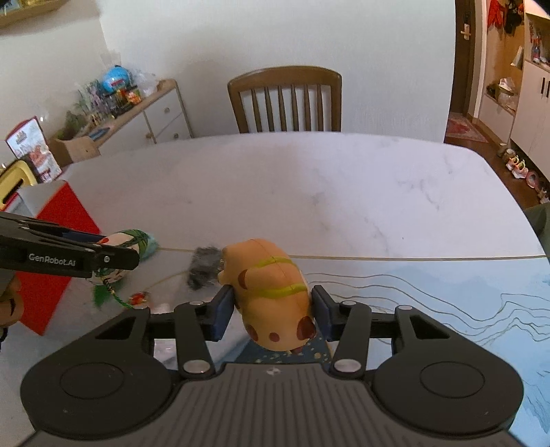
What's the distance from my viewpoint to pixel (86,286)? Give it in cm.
approx. 28.5cm
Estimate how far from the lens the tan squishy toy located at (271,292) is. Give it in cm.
approx. 12.2cm
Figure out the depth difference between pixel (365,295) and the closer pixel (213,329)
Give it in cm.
approx. 14.3cm
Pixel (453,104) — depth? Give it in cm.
approx. 200.3cm
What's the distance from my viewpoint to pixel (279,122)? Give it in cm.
approx. 103.2cm
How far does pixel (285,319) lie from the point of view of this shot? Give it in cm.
approx. 11.8cm
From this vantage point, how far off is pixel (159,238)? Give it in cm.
approx. 32.7cm
